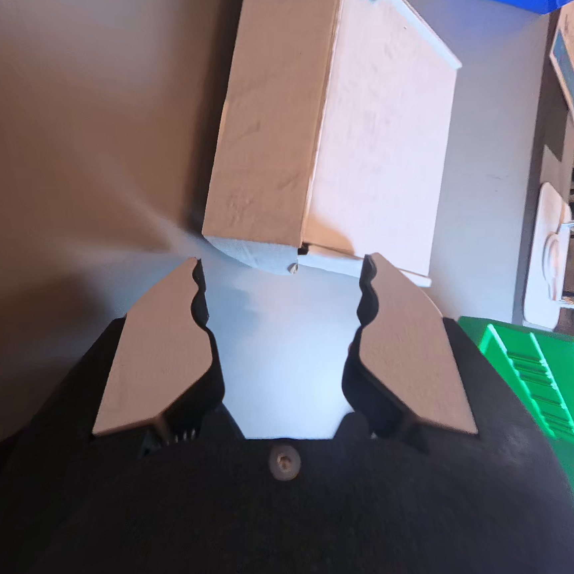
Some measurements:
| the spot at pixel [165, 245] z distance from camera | 14 cm |
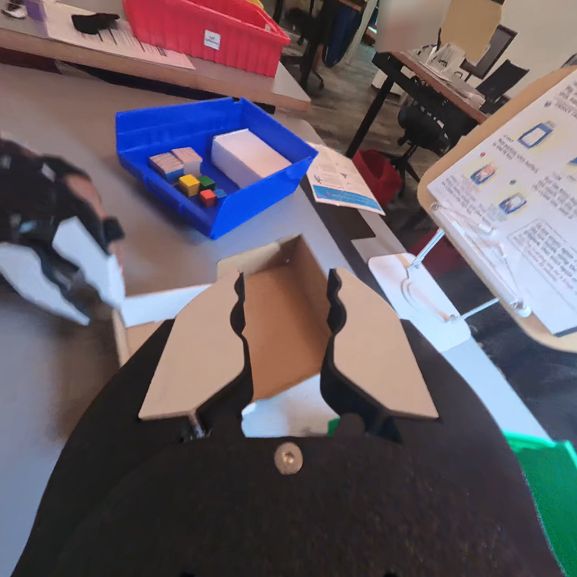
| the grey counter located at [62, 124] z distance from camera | 44 cm |
